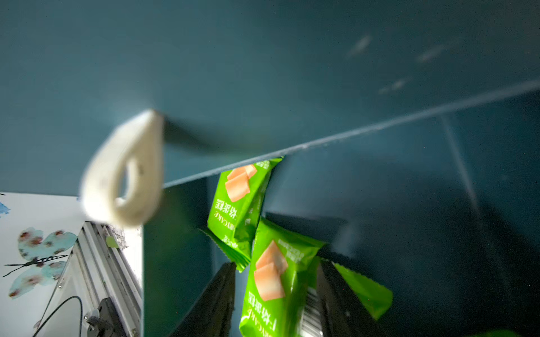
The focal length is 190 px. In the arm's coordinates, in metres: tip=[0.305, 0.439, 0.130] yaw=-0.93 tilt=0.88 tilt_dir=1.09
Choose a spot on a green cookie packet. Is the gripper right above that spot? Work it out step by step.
Green cookie packet: at (270, 280)
Spot straight below the gripper: (275, 273)
Offset right in the image ≈ -0.003 m
Offset up in the image ≈ -0.004 m
Image right, in the arm's axes = (cos(yaw), sin(yaw)) = (cos(-0.93), sin(-0.93)) = (0.598, -0.802)
Image up, in the arm's axes = (-sin(yaw), cos(yaw)) = (0.802, 0.598)
Move = offset right × image right + offset up × image up = -0.003 × (0.598, -0.802) + (-0.004) × (0.802, 0.598) = (-0.005, 0.000) m
New position = tip + move = (0.305, 0.439) + (-0.005, 0.000) = (0.300, 0.439) m
Length of the move = √((-0.005)² + 0.000²) = 0.005 m
Lined up (within 0.02 m)? 0.005 < 0.02, so yes
